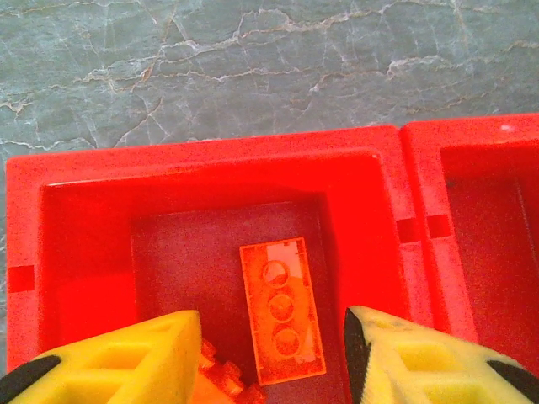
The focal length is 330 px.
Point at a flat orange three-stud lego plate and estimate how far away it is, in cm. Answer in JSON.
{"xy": [282, 310], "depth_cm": 15.6}
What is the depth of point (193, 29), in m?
0.190
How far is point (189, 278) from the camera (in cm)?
16.6
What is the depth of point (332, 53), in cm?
19.6
